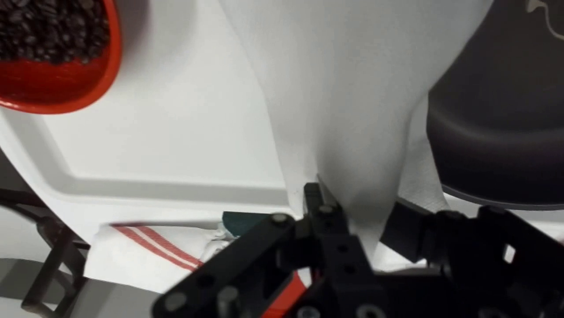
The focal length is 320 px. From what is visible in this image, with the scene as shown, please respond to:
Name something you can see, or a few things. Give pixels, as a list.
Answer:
- towel (353, 79)

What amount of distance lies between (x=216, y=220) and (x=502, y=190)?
0.30 m

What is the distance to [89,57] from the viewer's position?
0.815 ft

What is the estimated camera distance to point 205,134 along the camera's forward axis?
12.44 inches

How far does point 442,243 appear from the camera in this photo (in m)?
0.11

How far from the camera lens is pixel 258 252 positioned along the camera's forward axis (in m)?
0.10

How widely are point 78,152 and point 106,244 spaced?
0.446 feet

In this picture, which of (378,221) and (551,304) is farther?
(378,221)

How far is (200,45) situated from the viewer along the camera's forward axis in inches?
10.21

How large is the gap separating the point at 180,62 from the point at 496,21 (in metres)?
0.24

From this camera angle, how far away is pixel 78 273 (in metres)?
1.06

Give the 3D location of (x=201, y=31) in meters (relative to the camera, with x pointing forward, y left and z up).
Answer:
(0.253, 0.064, 0.100)

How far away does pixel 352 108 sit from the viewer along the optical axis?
132 mm

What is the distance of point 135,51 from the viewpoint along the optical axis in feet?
0.87

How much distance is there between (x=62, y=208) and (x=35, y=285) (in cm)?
68.2

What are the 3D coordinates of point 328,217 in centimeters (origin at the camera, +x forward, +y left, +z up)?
(12.1, -1.7, -2.2)

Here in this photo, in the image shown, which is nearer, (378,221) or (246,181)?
(378,221)

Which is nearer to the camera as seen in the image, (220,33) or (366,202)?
(366,202)
